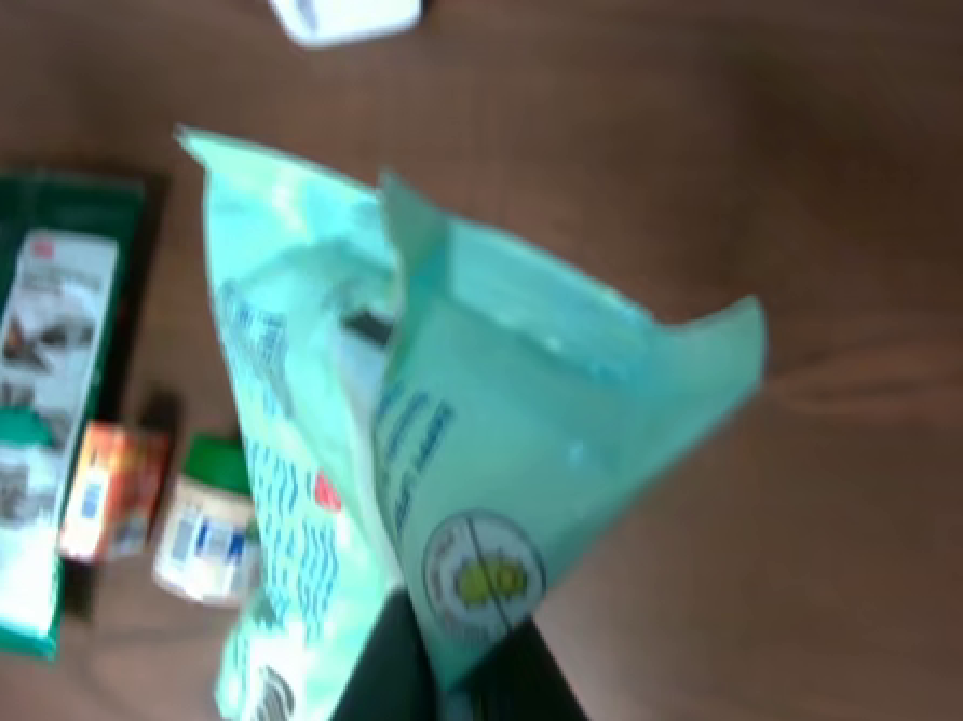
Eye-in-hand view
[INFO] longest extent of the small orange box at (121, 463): 3 inches.
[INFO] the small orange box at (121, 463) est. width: 2 inches.
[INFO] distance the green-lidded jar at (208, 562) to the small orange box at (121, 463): 3 inches.
